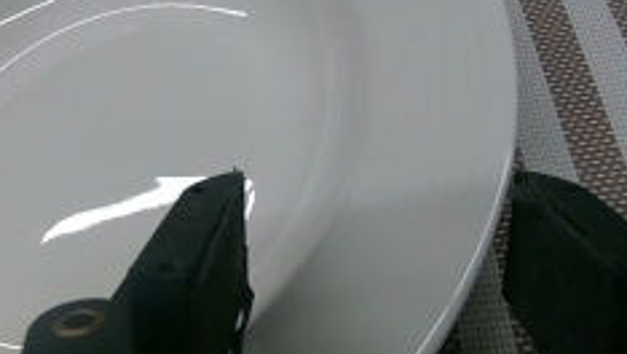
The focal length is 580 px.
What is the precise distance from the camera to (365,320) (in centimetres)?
8.2

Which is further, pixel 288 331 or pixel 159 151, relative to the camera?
pixel 159 151

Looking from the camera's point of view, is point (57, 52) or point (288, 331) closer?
point (288, 331)

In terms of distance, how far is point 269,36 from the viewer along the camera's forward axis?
163 millimetres

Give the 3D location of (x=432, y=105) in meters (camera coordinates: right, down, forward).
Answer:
(0.020, -0.012, 0.096)

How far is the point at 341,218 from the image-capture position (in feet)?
0.304

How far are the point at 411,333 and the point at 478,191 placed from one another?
2.3cm

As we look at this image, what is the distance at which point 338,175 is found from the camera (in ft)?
0.344

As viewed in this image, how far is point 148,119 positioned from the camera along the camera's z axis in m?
0.165

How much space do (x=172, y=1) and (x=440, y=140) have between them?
120mm

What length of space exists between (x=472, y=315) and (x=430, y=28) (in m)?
0.061

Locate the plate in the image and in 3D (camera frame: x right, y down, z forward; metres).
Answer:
(167, 73), at (-0.043, -0.030, 0.171)

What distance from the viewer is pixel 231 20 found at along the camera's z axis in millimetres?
171

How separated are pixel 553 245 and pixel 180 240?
0.050 m

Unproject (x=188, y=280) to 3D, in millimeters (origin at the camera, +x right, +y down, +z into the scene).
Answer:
(-15, 12, 70)

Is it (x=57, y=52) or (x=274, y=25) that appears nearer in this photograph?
(x=274, y=25)

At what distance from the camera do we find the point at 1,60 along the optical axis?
187 mm

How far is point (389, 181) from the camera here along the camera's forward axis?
0.304 ft
